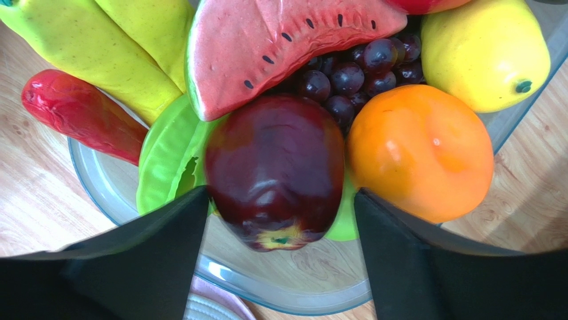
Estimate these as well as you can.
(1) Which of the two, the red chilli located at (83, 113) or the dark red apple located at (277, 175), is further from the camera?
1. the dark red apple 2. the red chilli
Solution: 2
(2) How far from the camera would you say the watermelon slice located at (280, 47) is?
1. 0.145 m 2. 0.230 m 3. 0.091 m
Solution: 1
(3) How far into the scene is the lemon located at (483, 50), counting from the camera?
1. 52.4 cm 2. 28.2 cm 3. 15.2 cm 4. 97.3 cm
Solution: 3
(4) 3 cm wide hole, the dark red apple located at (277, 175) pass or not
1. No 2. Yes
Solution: 1
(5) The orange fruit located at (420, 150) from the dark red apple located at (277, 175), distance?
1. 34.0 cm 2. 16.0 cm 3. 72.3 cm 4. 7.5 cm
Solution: 4
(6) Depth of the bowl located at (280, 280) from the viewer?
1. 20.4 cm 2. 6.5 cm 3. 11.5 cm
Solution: 1
